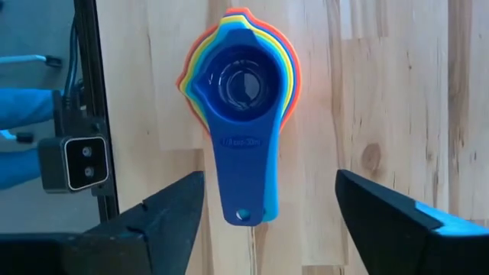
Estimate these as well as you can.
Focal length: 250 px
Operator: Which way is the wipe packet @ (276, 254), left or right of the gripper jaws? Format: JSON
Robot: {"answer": null}
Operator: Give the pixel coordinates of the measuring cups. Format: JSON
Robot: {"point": [243, 85]}
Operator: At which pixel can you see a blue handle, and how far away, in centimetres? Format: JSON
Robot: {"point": [243, 179], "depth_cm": 17.0}
